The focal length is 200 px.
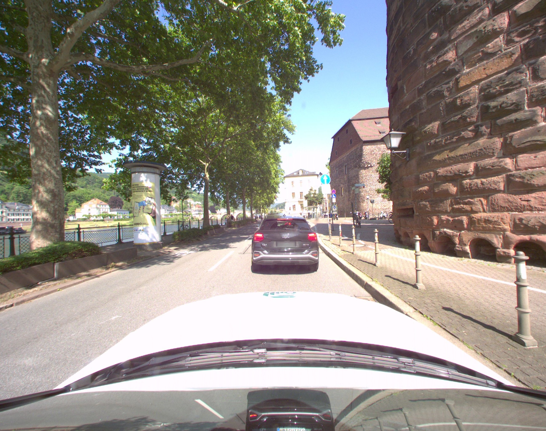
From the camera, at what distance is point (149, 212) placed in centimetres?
1004

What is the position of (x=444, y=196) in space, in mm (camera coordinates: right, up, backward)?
(4492, 472, -5478)

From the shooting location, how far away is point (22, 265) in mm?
4695

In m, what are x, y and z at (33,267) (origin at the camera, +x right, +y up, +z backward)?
(-5.76, -1.24, -4.84)

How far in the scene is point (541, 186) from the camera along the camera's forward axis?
4.07 meters

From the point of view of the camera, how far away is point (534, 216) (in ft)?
13.6

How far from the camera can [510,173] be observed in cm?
436

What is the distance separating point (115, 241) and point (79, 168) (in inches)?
177

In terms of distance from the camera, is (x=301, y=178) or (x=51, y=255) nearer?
(x=51, y=255)

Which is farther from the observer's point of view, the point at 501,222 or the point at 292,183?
the point at 292,183

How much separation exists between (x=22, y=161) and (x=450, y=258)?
19.2 metres

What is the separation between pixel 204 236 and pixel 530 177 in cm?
1703

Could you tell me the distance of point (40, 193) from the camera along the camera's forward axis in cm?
587

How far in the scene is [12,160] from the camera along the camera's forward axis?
35.3 ft

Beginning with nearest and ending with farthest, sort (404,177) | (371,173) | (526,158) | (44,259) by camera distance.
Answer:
(526,158) → (44,259) → (404,177) → (371,173)

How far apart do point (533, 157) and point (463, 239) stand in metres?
2.07

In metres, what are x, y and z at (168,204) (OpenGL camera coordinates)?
(-11.61, 1.01, -21.98)

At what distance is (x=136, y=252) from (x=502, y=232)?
1143 cm

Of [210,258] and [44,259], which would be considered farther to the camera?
[210,258]

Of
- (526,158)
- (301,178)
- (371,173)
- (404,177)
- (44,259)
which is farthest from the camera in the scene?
(301,178)

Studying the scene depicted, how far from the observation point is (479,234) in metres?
4.85

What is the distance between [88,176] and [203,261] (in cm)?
1160

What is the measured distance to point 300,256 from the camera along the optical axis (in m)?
4.97
